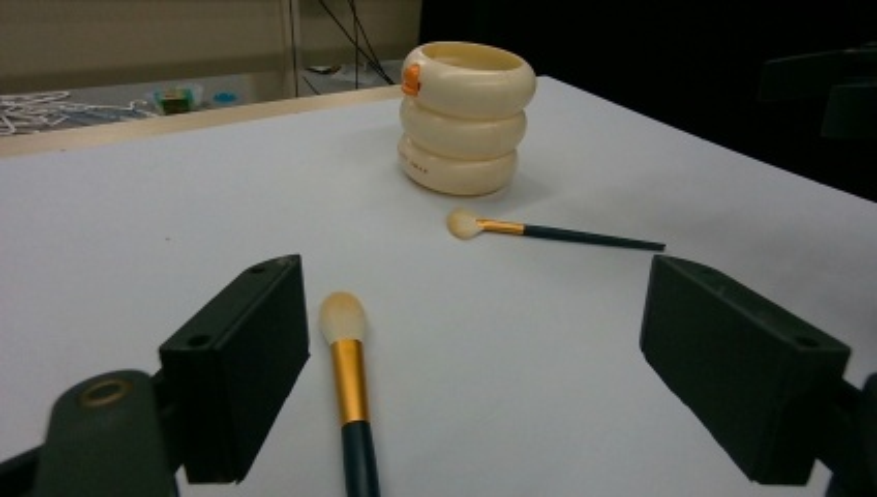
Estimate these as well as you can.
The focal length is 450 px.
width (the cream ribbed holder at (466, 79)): 9.8 cm.
